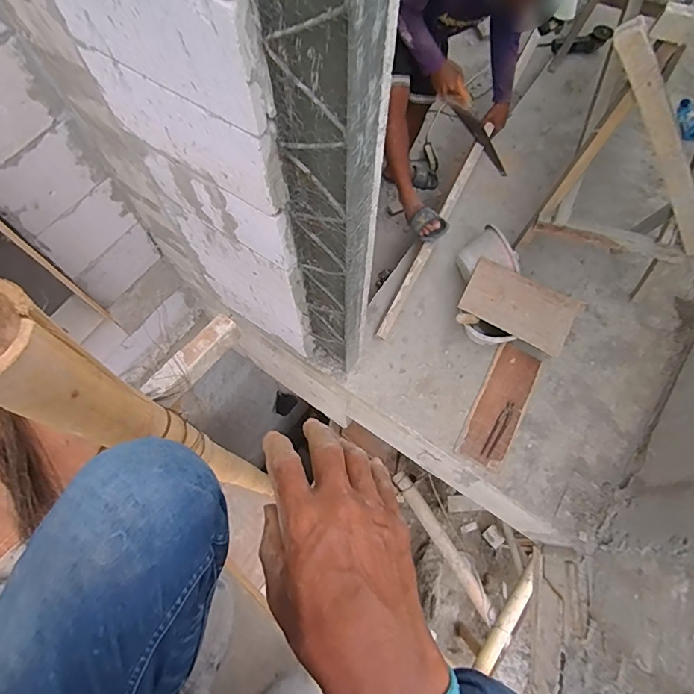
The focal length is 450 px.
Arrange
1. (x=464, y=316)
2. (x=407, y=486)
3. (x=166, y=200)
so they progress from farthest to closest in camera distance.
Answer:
(x=407, y=486) → (x=464, y=316) → (x=166, y=200)

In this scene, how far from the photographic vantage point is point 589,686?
49.25 inches

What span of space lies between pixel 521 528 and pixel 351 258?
1226 mm

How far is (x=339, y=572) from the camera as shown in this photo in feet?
0.750

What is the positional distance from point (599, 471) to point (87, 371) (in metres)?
1.534

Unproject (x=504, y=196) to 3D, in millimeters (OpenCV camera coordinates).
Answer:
(652, -621, 1864)

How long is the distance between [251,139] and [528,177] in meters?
1.520

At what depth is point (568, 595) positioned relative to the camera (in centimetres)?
139.5

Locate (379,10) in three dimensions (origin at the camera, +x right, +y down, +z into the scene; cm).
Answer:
(3.8, -39.4, 53.0)

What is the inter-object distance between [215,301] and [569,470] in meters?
1.362

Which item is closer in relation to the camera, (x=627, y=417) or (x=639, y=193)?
(x=627, y=417)

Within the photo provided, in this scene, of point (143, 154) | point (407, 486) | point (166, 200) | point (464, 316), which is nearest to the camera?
point (143, 154)

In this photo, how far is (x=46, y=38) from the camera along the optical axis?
87.4 centimetres

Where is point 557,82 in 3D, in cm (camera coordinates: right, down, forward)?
(94.5, -118.6, 202.4)

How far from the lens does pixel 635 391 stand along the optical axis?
155.7 centimetres

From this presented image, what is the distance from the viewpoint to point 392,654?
0.210 metres

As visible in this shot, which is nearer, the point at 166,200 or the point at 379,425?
the point at 166,200

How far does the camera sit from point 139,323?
67.21 inches

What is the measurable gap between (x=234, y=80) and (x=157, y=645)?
66.9 cm

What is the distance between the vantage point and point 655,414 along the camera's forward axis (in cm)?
149.4

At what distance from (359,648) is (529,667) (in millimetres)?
1785

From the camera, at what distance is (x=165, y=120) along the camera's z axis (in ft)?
2.799

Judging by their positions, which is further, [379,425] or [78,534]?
[379,425]
